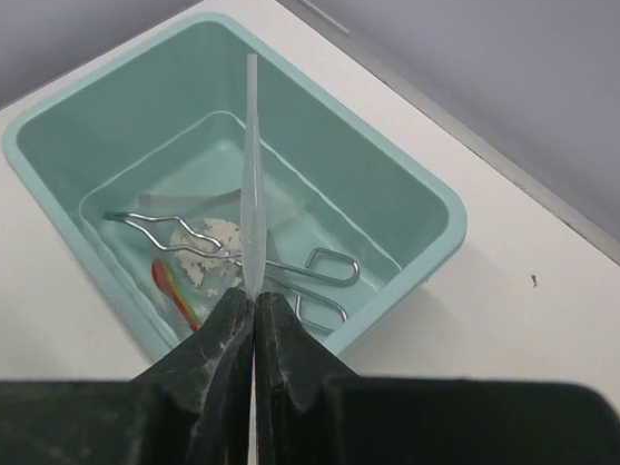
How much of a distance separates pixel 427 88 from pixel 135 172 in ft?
1.122

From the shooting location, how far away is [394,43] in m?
0.581

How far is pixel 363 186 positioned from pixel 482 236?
159mm

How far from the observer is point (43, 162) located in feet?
1.216

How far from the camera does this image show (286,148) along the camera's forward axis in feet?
1.450

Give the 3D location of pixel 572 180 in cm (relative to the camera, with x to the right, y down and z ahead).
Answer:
(26.0, -5.1, 50.4)

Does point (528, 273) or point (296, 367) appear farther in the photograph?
point (528, 273)

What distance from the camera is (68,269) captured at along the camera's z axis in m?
0.440

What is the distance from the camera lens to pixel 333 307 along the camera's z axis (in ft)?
1.413

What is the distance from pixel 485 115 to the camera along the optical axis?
1.765ft

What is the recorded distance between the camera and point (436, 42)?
20.98 inches

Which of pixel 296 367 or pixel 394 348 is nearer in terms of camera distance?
pixel 296 367

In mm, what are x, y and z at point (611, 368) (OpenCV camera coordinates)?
(250, 114, 421)

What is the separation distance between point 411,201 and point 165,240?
0.235 metres

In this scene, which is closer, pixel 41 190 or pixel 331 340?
pixel 331 340

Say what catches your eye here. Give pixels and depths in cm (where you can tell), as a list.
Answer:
- dropper (251,175)
- tub (417,197): 33.9 cm

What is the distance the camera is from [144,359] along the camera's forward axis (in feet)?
1.321

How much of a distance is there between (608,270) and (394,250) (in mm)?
215
